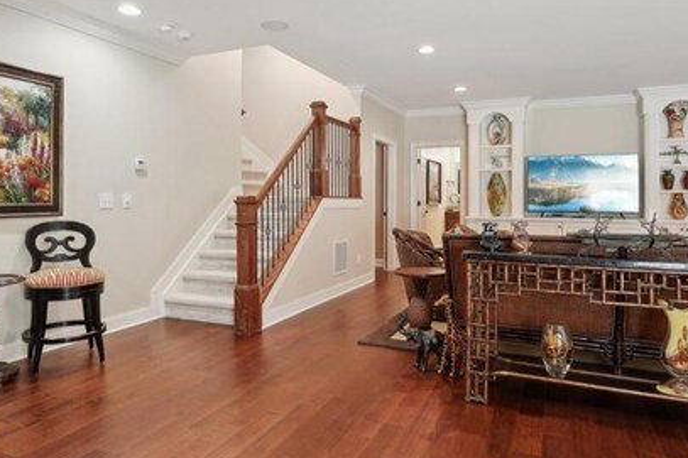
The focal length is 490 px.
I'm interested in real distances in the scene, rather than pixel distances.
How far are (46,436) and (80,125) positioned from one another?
2392 mm

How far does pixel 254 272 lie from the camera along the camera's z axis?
4.25 meters

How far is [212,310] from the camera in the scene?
4504mm

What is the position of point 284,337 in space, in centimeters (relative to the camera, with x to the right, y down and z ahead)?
(-49, 87, 408)

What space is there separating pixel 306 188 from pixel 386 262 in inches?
124

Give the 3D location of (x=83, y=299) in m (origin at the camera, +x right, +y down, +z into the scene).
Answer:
(-1.87, 0.50, 3.56)

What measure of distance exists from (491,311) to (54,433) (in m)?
2.48

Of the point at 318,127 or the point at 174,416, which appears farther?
the point at 318,127

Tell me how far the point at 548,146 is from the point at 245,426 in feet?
20.8

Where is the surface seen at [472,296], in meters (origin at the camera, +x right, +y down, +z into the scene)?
(0.73, 0.38, 2.83)

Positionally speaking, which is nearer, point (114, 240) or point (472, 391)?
point (472, 391)

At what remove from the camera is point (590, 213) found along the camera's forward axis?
22.6 feet

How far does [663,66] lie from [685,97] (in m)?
1.24

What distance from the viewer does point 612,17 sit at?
12.6 ft

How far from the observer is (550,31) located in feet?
13.7

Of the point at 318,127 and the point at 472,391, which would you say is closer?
the point at 472,391

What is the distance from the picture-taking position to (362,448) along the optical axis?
2.28m

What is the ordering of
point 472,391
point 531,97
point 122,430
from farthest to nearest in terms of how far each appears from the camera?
point 531,97
point 472,391
point 122,430

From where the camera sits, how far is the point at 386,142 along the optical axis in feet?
24.7

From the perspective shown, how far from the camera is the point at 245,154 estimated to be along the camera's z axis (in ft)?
21.9

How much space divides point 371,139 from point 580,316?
4.43 metres

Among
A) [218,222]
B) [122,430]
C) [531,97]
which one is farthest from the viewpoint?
[531,97]

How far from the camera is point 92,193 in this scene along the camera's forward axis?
156 inches
